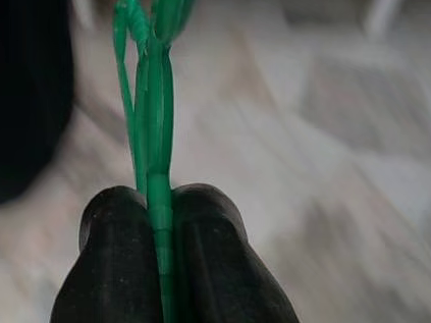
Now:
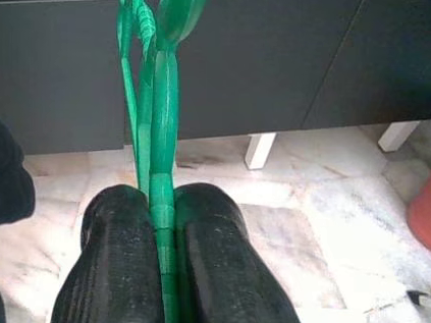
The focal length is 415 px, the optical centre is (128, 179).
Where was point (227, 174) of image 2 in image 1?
[337, 34]
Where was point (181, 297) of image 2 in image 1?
on the gripper
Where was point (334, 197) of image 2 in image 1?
out of view
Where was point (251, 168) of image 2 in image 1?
[365, 31]
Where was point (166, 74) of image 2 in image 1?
moved
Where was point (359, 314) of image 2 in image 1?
out of view
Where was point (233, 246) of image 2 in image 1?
on the gripper
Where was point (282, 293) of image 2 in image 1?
on the gripper
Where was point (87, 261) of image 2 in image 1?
on the gripper
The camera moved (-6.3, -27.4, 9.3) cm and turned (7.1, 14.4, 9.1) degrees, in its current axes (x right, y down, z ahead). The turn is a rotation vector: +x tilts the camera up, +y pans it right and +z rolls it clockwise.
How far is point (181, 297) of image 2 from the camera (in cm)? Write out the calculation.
Match in image 1: it moves with the camera, so can't triangulate
Estimated depth ≈ 7.2 cm
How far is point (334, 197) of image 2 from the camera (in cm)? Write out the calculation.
Match in image 1: out of view, so can't triangulate
Estimated depth ≈ 102.3 cm
